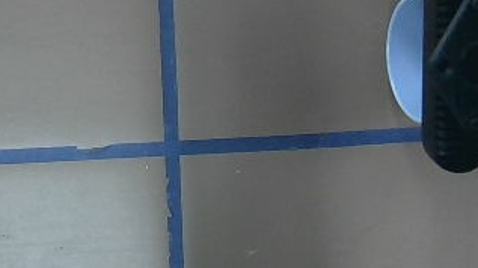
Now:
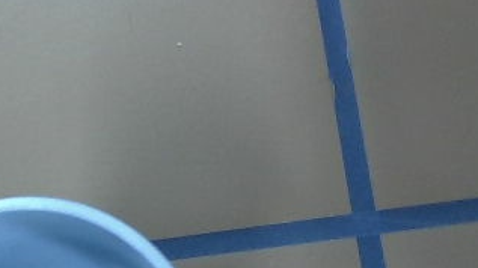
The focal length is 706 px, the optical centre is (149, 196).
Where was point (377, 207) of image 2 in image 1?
out of view
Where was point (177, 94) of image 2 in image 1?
out of view
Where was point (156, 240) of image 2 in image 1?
out of view
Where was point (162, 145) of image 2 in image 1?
out of view
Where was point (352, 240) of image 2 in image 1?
out of view
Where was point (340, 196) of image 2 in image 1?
out of view
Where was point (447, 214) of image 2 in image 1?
out of view
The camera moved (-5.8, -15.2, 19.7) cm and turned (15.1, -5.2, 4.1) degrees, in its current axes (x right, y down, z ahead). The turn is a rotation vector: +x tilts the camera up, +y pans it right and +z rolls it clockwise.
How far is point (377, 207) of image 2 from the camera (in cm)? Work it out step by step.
Same point in image 1: out of view, so can't triangulate
Estimated depth ~ 28.9 cm
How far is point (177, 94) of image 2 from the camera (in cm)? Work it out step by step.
Same point in image 1: out of view, so can't triangulate
Estimated depth ~ 30.4 cm
